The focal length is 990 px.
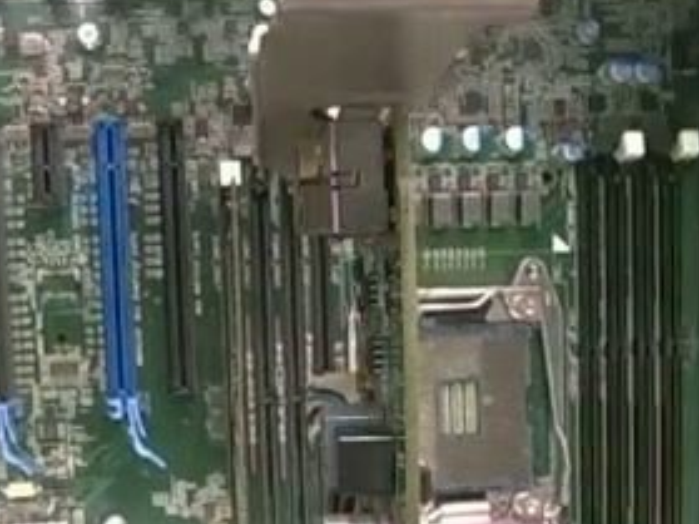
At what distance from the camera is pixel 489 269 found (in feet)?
1.143

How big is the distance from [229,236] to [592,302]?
0.423 ft

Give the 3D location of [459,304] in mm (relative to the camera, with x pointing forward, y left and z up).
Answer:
(345, -38, -15)

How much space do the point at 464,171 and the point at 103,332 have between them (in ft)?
0.440

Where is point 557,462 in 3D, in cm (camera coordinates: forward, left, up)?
(34.9, -7.3, -7.1)

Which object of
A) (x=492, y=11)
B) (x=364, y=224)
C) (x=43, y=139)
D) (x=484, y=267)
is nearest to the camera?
(x=492, y=11)

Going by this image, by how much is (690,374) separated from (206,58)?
20.2 cm

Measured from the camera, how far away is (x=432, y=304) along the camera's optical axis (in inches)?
13.50

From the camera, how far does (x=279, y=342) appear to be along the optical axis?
1.096ft

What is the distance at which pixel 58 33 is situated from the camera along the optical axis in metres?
0.329

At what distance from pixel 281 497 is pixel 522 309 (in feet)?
0.344

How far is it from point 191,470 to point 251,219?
3.43 inches

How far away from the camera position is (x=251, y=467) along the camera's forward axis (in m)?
0.330

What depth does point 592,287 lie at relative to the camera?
35.2 centimetres

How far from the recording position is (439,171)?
1.137 ft

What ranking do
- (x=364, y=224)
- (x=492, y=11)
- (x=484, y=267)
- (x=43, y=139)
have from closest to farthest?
(x=492, y=11), (x=364, y=224), (x=43, y=139), (x=484, y=267)

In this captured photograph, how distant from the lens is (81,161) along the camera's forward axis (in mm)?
327

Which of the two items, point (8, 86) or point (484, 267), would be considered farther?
point (484, 267)

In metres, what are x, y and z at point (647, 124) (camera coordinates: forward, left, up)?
(0.359, -0.104, 0.047)

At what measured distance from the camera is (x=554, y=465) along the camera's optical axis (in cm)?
34.9

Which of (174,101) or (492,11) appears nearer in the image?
(492,11)

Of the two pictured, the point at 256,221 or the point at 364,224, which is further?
the point at 256,221

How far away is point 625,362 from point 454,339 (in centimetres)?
6.2
